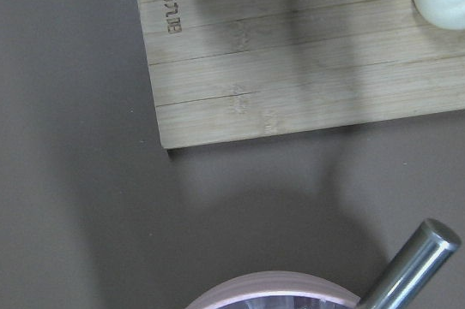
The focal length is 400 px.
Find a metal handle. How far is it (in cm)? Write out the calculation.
Position in the image: (393, 288)
Endpoints: (379, 281), (406, 305)
Span in the image = √((406 - 379)² + (305 - 281)²) = 36 px
Actual span ≈ 1.8 cm
Distance from the camera = focal length · actual span / span in the image = 400 · 1.8 / 36 = 20.0 cm
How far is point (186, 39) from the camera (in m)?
0.292
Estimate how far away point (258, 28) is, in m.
0.288
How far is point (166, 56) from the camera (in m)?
0.294
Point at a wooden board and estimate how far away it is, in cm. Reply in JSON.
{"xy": [317, 53], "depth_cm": 28.9}
